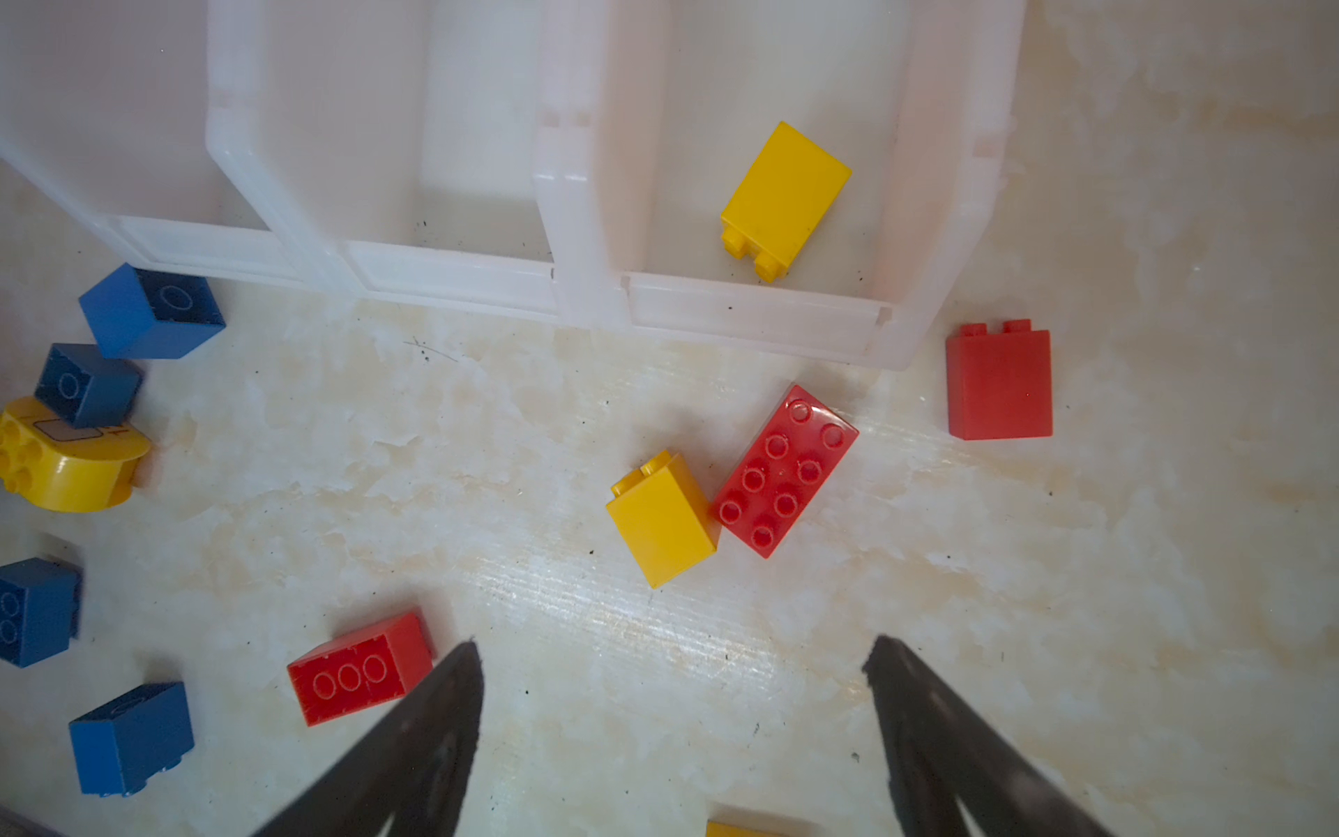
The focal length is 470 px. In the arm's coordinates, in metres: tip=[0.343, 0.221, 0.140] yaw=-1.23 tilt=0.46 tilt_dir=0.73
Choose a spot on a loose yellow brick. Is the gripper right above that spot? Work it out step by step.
Loose yellow brick: at (664, 517)
Spot straight below the gripper: (716, 515)
Offset right in the image ≈ -0.021 m
Offset up in the image ≈ 0.001 m
Image right, in the arm's axes = (cos(yaw), sin(yaw)) = (cos(-1.23), sin(-1.23)) = (0.334, -0.942)
Image up, in the arm's axes = (-sin(yaw), cos(yaw)) = (0.942, 0.334)
Move = offset right * image right + offset up * image up = -0.021 * (0.334, -0.942) + 0.001 * (0.942, 0.334) = (-0.006, 0.020) m
Target = tip + move = (0.343, 0.221) + (-0.006, 0.020) = (0.337, 0.241) m
Distance to move = sqrt((-0.006)^2 + 0.020^2) = 0.021 m
Lined up (within 0.02 m)? 0.021 >= 0.02, so no
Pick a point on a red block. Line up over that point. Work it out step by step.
Red block: at (999, 385)
Spot straight below the gripper: (716, 515)
Offset right in the image ≈ 0.109 m
Offset up in the image ≈ 0.051 m
Image right, in the arm's axes = (cos(yaw), sin(yaw)) = (cos(-1.23), sin(-1.23)) = (0.334, -0.942)
Image up, in the arm's axes = (-sin(yaw), cos(yaw)) = (0.942, 0.334)
Move = offset right * image right + offset up * image up = 0.109 * (0.334, -0.942) + 0.051 * (0.942, 0.334) = (0.084, -0.086) m
Target = tip + move = (0.343, 0.221) + (0.084, -0.086) = (0.427, 0.135) m
Distance to move = sqrt(0.084^2 + (-0.086)^2) = 0.120 m
Lined up before the move (within 0.02 m)? 0.120 >= 0.02, so no
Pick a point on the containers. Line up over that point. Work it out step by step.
Containers: at (448, 280)
Spot straight below the gripper: (716, 515)
Offset right in the image ≈ -0.109 m
Offset up in the image ≈ 0.092 m
Image right, in the arm's axes = (cos(yaw), sin(yaw)) = (cos(-1.23), sin(-1.23)) = (0.334, -0.942)
Image up, in the arm's axes = (-sin(yaw), cos(yaw)) = (0.942, 0.334)
Move = offset right * image right + offset up * image up = -0.109 * (0.334, -0.942) + 0.092 * (0.942, 0.334) = (0.050, 0.133) m
Target = tip + move = (0.343, 0.221) + (0.050, 0.133) = (0.393, 0.354) m
Distance to move = sqrt(0.050^2 + 0.133^2) = 0.142 m
Lined up before the move (within 0.02 m)? 0.142 >= 0.02, so no
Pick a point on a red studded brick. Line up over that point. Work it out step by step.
Red studded brick: at (786, 472)
Spot straight below the gripper: (716, 515)
Offset right in the image ≈ 0.028 m
Offset up in the image ≈ 0.017 m
Image right, in the arm's axes = (cos(yaw), sin(yaw)) = (cos(-1.23), sin(-1.23)) = (0.334, -0.942)
Image up, in the arm's axes = (-sin(yaw), cos(yaw)) = (0.942, 0.334)
Move = offset right * image right + offset up * image up = 0.028 * (0.334, -0.942) + 0.017 * (0.942, 0.334) = (0.025, -0.021) m
Target = tip + move = (0.343, 0.221) + (0.025, -0.021) = (0.368, 0.200) m
Distance to move = sqrt(0.025^2 + (-0.021)^2) = 0.033 m
Lined up before the move (within 0.02 m)? 0.033 >= 0.02, so no
